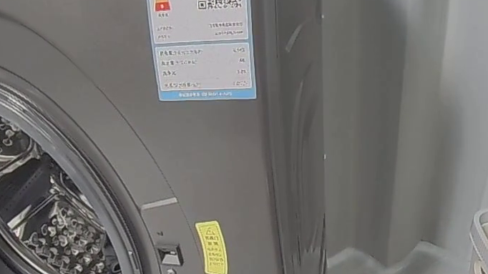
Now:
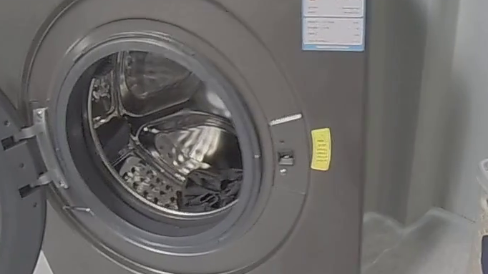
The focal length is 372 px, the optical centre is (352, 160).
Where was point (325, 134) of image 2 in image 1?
[214, 229]
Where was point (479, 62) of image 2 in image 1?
[474, 75]
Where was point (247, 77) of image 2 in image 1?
[98, 142]
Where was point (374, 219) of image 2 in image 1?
[350, 259]
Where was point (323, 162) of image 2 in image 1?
[218, 266]
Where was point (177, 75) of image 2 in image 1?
hidden
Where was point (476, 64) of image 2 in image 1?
[470, 77]
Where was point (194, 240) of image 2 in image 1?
out of view
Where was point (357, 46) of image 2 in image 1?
[243, 89]
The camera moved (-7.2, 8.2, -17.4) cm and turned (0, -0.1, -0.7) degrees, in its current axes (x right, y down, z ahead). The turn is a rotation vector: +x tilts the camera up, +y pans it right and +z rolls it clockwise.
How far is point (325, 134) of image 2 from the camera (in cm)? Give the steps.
Same point in image 1: (214, 229)
Lens distortion: too large to triangulate
Estimated depth ≈ 44.4 cm
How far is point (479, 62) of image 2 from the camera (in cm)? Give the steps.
Same point in image 1: (474, 75)
Lens distortion: too large to triangulate
Estimated depth ≈ 96.2 cm
